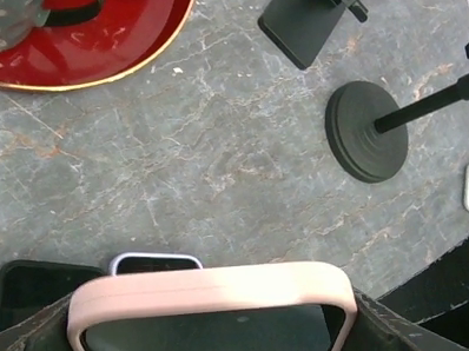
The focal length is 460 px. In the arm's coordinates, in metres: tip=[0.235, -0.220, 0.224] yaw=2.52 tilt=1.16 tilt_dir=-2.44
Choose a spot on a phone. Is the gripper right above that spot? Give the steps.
Phone: at (30, 285)
Where the gripper would land: (213, 297)
Gap right in the picture ≈ -0.033 m
Gap up in the picture ≈ 0.023 m
Picture right, in the arm's axes = (cos(yaw), sin(yaw)) = (cos(2.52), sin(2.52)) = (-0.813, 0.582)
Picture up, in the arm's axes = (-sin(yaw), cos(yaw)) = (-0.582, -0.813)
Move = gap right * picture right + gap up * picture up = -0.033 * (-0.813, 0.582) + 0.023 * (-0.582, -0.813) = (0.013, -0.038) m
Target = tip + move = (0.235, -0.220) + (0.013, -0.038) = (0.248, -0.258) m
Length of the move = sqrt(0.013^2 + (-0.038)^2) = 0.040 m
Lined up (within 0.02 m)? 0.040 >= 0.02, so no
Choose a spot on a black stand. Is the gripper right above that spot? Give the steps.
Black stand: at (365, 123)
Where the gripper would land: (213, 297)
Gap right in the picture ≈ 0.283 m
Gap up in the picture ≈ 0.210 m
Picture right, in the arm's axes = (cos(yaw), sin(yaw)) = (cos(2.52), sin(2.52)) = (-0.813, 0.582)
Picture up, in the arm's axes = (-sin(yaw), cos(yaw)) = (-0.582, -0.813)
Move = gap right * picture right + gap up * picture up = 0.283 * (-0.813, 0.582) + 0.210 * (-0.582, -0.813) = (-0.352, -0.006) m
Target = tip + move = (0.235, -0.220) + (-0.352, -0.006) = (-0.117, -0.226) m
Length of the move = sqrt((-0.352)^2 + (-0.006)^2) = 0.352 m
Lined up (within 0.02 m)? 0.352 >= 0.02, so no
